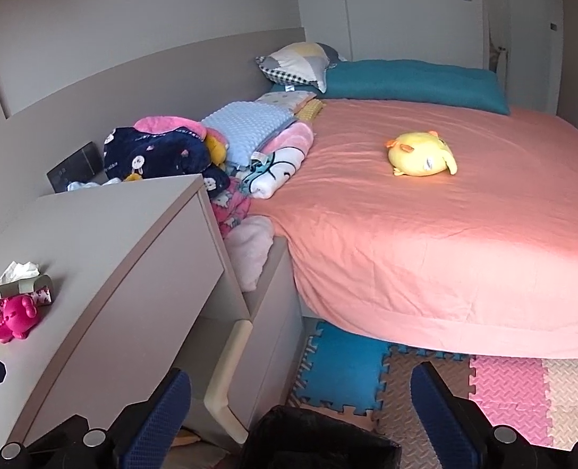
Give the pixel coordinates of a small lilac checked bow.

small lilac checked bow not found

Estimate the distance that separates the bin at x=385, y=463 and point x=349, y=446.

roughly 4.6 inches

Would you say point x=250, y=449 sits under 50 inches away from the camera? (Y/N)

Y

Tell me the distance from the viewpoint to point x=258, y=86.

roughly 67.8 inches

